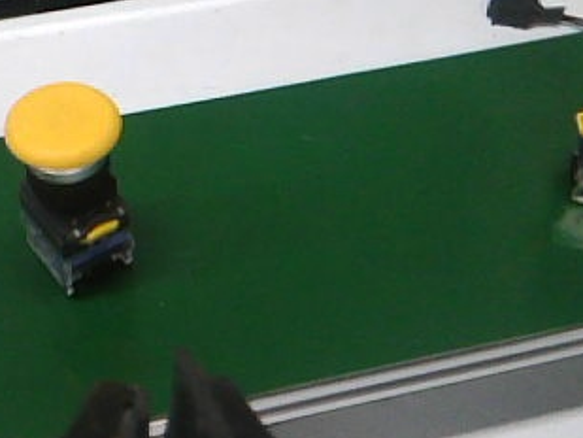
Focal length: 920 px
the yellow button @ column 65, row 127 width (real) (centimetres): 3.8
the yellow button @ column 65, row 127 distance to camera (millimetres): 304
